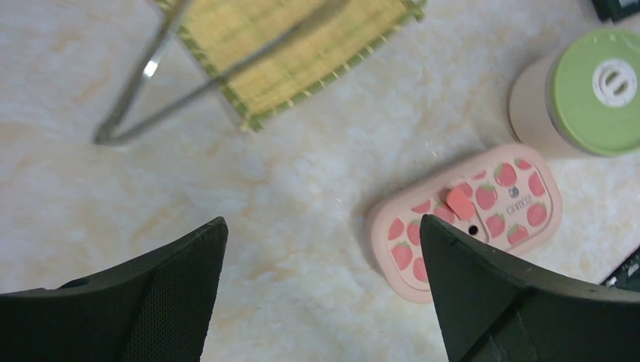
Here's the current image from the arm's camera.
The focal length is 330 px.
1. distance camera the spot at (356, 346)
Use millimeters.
341 millimeters
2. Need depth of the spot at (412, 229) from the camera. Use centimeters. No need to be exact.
30 centimeters
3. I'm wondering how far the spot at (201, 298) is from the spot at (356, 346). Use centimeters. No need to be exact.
27 centimeters
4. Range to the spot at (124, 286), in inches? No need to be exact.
3 inches
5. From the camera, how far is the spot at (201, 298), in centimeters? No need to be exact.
12 centimeters
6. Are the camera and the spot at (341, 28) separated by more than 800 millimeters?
No
